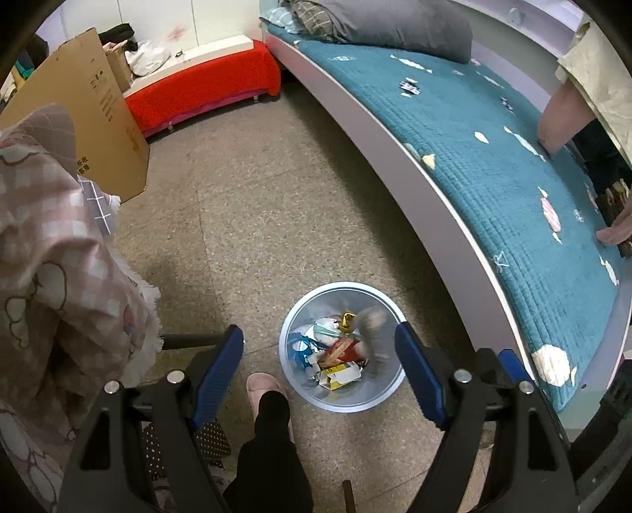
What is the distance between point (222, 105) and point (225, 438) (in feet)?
5.134

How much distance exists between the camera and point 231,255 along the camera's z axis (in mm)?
764

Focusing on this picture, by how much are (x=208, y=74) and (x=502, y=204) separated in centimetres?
126.1

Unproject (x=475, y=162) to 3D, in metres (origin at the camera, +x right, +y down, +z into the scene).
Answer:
(0.330, -0.213, 0.398)

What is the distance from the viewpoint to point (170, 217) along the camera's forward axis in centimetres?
81.3

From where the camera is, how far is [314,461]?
1.758 ft

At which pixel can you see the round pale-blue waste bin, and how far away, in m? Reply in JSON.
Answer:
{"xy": [300, 388], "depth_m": 0.386}

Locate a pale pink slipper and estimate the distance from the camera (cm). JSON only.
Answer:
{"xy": [262, 388], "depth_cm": 56.0}

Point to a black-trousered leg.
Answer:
(268, 453)

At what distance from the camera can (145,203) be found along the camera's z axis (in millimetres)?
840

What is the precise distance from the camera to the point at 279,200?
2.804 ft

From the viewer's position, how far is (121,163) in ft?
2.298

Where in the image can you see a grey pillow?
[395,23]

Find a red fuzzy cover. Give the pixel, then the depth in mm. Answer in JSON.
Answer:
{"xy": [205, 87], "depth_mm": 859}

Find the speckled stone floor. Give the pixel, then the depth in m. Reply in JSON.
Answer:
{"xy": [276, 205], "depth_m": 0.844}

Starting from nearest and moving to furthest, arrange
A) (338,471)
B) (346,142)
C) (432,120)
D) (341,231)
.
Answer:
1. (432,120)
2. (338,471)
3. (341,231)
4. (346,142)

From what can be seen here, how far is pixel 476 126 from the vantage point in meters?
0.468

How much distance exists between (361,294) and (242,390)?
1.477ft

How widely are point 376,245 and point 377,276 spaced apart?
0.108 meters

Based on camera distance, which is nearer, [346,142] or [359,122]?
[359,122]

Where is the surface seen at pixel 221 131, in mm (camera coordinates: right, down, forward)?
(-484, -661, 1014)

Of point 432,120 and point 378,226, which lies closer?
point 432,120

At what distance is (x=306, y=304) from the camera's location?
1.520 feet
